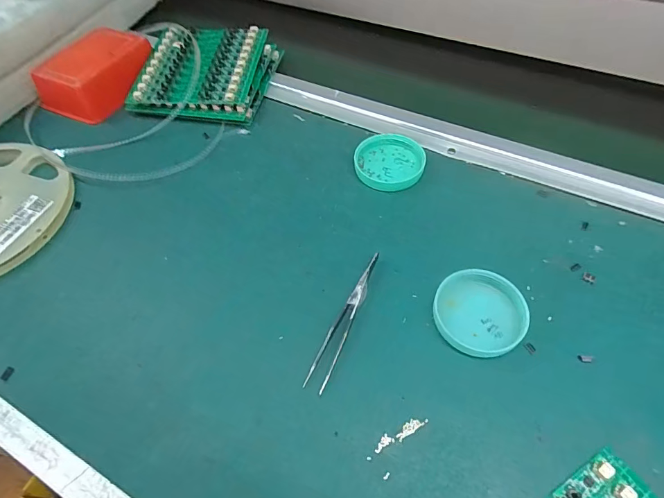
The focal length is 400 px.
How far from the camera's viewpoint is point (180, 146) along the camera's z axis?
1.417 ft

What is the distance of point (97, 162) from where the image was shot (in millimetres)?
427

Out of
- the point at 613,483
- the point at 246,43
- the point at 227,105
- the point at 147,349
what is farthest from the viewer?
the point at 246,43

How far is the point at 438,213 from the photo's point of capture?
1.180 ft

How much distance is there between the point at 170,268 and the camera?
0.338 metres

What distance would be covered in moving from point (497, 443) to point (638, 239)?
0.214 metres

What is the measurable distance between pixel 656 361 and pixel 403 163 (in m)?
0.253

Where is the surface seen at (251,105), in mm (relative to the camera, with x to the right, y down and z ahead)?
(-90, -161, 449)

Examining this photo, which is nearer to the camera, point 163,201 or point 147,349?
point 147,349

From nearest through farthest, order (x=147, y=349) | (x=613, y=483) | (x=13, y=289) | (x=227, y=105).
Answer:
1. (x=613, y=483)
2. (x=147, y=349)
3. (x=13, y=289)
4. (x=227, y=105)

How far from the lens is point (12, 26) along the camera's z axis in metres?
0.445

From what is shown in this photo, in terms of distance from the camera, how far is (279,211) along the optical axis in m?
0.370

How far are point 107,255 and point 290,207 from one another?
16.4 cm

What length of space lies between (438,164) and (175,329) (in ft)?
0.922

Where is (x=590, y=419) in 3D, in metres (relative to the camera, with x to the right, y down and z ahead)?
(0.166, 0.109, 0.256)

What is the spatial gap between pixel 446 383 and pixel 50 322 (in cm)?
29.8

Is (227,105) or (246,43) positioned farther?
(246,43)

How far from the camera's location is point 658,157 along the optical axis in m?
0.450

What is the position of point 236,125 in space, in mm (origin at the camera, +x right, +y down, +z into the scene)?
(-105, -135, 439)

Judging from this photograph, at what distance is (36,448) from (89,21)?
1.701 feet

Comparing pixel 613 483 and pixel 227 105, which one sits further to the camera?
pixel 227 105

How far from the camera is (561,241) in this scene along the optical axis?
0.335m

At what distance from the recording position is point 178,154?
0.430m
